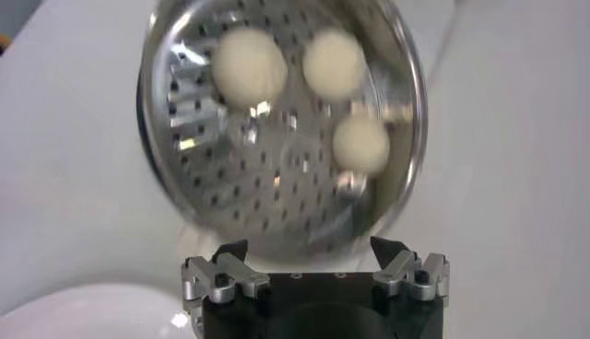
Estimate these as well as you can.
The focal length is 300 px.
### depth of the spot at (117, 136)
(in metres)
approx. 0.39m

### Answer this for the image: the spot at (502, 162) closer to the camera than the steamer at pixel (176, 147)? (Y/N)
N

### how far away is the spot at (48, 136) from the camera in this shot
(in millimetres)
approx. 355mm

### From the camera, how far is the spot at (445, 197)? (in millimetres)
approx. 524mm

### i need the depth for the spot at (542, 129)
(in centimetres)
approx. 46cm

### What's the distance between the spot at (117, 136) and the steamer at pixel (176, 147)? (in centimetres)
approx. 16cm

